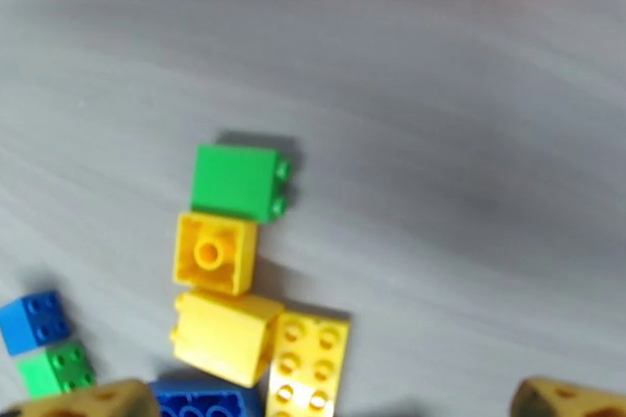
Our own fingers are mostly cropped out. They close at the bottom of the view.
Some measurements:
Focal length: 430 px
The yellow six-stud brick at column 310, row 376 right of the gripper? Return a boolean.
false
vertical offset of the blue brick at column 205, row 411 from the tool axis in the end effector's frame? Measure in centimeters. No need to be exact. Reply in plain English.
The up/down offset of the blue brick at column 205, row 411 from the tool axis, in the gripper frame, is 9 centimeters down.
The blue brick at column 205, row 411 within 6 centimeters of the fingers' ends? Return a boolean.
false
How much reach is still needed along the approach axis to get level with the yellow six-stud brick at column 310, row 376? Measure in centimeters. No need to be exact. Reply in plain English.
Ignoring sideways offset, the yellow six-stud brick at column 310, row 376 is ahead of the fingertips along the gripper's pointing direction by 7 centimeters.
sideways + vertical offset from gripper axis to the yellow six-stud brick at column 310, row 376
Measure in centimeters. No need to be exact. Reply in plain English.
To line the gripper up with the yellow six-stud brick at column 310, row 376 in its own frame, it should move 2 centimeters left and 7 centimeters down.
